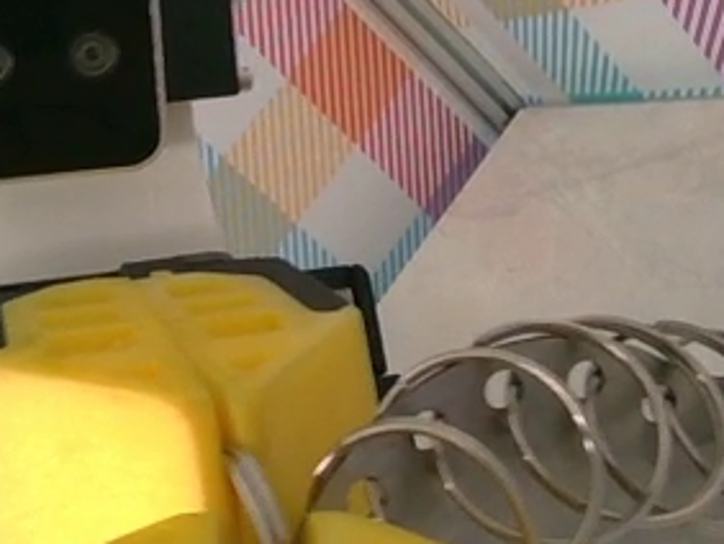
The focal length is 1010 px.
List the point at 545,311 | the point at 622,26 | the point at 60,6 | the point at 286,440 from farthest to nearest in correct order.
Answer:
the point at 622,26, the point at 545,311, the point at 60,6, the point at 286,440

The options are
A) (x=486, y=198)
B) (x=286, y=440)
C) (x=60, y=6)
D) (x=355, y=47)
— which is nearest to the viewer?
(x=286, y=440)

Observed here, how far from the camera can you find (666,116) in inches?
28.22

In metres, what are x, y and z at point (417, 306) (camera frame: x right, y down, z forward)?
(0.040, 0.025, 0.785)

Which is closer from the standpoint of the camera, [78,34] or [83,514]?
[83,514]

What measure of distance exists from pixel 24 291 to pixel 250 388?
3.43 inches

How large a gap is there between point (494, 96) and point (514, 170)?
0.120 metres

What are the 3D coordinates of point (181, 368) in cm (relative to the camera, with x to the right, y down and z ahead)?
(-1.9, 1.0, 10.5)

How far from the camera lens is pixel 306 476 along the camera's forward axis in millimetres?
101

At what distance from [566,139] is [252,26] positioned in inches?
10.55

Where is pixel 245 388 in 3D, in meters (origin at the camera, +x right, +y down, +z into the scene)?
(-0.011, 0.011, 0.097)

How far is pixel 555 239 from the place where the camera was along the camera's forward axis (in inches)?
28.20

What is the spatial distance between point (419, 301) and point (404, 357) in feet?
0.183

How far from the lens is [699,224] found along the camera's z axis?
621 mm

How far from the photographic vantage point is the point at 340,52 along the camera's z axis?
862mm

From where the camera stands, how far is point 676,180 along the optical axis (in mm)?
662

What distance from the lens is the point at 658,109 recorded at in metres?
0.729

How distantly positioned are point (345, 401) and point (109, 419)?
2.8 centimetres

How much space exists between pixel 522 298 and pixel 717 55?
0.675 ft

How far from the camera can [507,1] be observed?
0.787m

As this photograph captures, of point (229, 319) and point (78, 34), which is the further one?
point (78, 34)

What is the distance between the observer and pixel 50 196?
177mm

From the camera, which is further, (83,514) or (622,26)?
(622,26)
